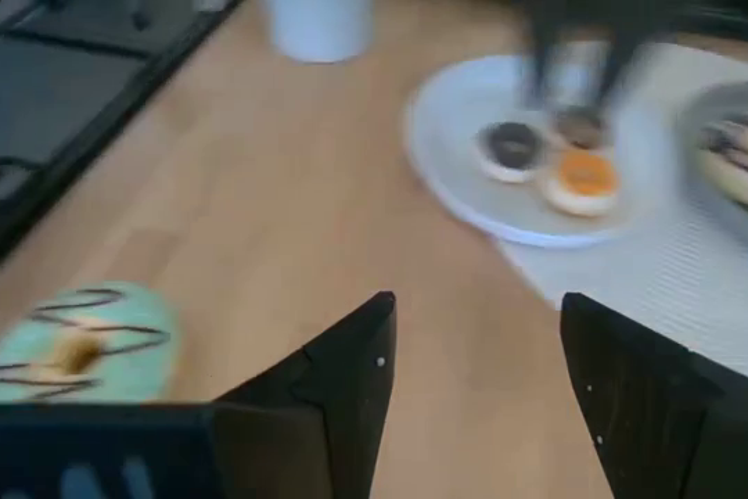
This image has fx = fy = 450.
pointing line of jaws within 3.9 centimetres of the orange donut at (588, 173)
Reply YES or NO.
NO.
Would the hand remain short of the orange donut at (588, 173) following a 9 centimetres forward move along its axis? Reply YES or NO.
YES.
